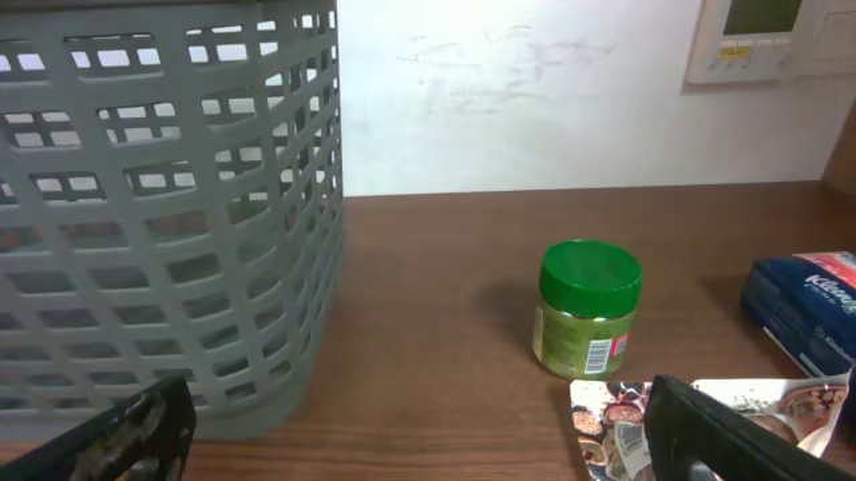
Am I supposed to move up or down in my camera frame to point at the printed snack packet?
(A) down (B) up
(A)
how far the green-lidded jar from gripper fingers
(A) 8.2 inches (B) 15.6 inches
(A)
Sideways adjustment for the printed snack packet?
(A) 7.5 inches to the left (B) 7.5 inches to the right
(B)
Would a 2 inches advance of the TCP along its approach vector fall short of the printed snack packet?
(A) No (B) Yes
(B)
